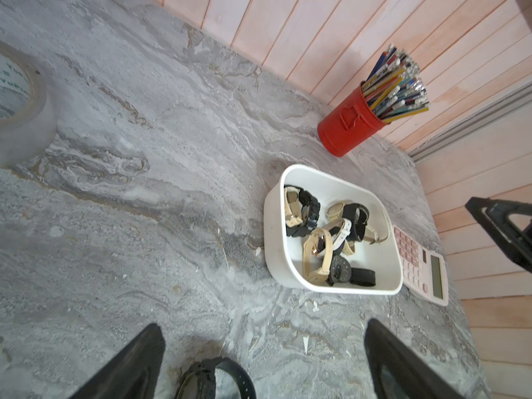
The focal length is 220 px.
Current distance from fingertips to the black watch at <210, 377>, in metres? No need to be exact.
About 0.14 m straight-line.
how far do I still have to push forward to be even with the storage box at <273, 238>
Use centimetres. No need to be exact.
17 cm ahead.
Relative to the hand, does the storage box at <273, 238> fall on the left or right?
Right, that's it.
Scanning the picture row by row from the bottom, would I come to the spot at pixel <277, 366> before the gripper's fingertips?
Yes.
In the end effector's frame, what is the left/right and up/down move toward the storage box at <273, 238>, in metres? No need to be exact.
Move the gripper 0.01 m to the right and 0.08 m down.
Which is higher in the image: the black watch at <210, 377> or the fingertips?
In the image, the fingertips appear higher than the black watch at <210, 377>.
